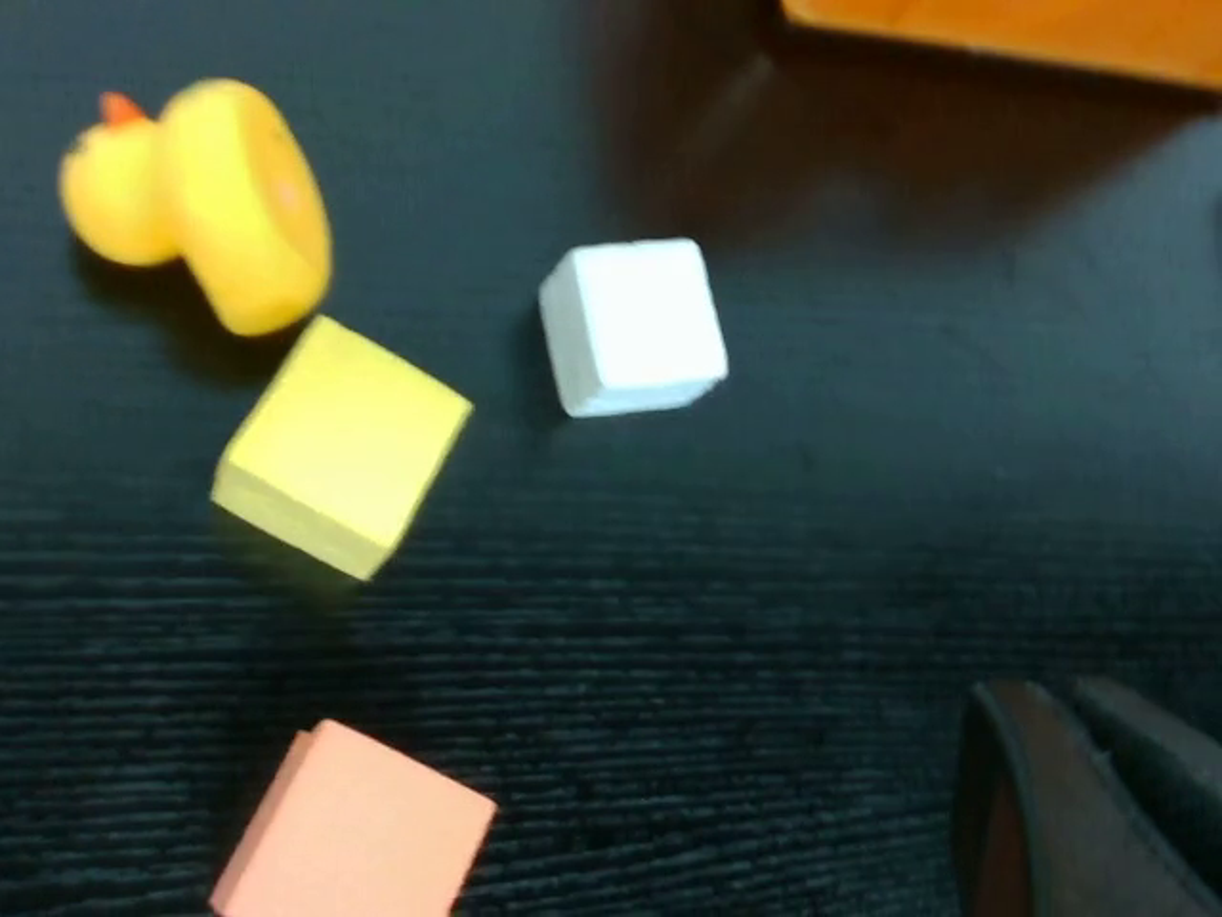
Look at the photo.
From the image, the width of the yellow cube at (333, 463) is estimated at 3.6 cm.
